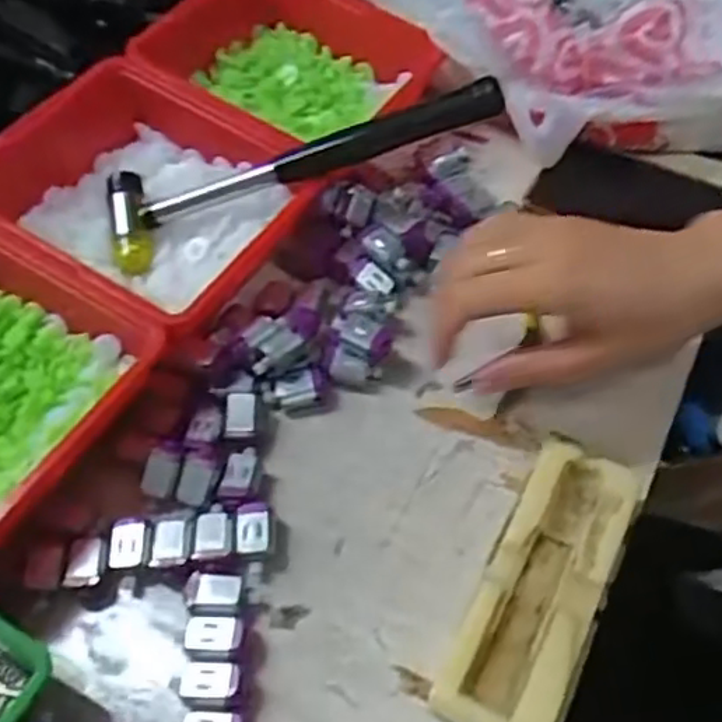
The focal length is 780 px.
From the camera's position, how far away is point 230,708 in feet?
1.063

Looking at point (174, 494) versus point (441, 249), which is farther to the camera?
point (441, 249)

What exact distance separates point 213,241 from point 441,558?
0.232 metres

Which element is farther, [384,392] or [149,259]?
[149,259]

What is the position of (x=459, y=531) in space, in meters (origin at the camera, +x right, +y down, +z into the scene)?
(0.048, 0.083, 0.379)

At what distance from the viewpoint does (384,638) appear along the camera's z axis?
346 mm

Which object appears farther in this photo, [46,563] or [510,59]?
[510,59]

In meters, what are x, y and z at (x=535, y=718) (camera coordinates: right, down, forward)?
(0.069, 0.141, 0.301)

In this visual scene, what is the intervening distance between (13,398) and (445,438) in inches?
8.94

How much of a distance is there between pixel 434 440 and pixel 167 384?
0.476 ft

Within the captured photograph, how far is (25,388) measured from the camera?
41.3 cm

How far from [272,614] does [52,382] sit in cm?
16.8

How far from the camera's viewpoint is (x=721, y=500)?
2.910ft

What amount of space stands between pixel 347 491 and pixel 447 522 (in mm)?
52

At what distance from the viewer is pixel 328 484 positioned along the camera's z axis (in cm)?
39.6

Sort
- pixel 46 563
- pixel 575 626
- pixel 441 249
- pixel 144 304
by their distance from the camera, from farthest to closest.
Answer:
pixel 441 249 → pixel 144 304 → pixel 46 563 → pixel 575 626

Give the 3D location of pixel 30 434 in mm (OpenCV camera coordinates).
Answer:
(-165, 37, 392)

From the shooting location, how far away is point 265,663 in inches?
13.51

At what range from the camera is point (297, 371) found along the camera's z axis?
429 millimetres

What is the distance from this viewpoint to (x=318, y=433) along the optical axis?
414mm

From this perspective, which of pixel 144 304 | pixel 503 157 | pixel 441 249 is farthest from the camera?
pixel 503 157

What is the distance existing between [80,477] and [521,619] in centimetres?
22.4

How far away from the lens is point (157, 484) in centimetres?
38.8
